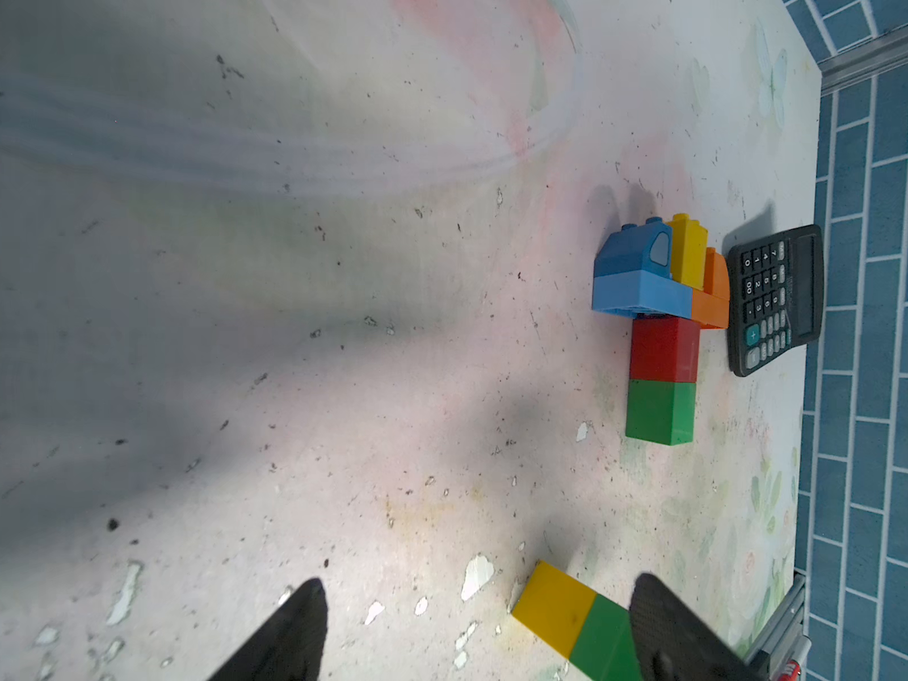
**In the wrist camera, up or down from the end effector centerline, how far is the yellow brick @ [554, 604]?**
102mm down.

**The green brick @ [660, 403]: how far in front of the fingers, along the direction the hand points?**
148mm.

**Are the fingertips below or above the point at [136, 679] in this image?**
Above.

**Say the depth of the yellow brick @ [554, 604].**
196mm.

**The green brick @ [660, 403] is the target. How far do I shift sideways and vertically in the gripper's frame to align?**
118mm right, 44mm down.

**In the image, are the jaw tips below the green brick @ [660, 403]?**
Yes.

